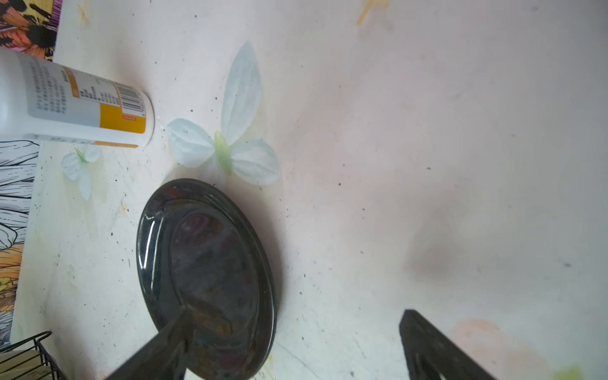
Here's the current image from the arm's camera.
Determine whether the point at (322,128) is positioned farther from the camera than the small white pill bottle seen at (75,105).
no
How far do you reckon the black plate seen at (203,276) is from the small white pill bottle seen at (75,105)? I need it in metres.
0.144
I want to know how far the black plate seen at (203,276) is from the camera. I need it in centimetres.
17.6
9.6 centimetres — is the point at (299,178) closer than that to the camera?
no
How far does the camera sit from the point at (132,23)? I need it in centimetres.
19.0
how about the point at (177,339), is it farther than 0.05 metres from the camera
yes
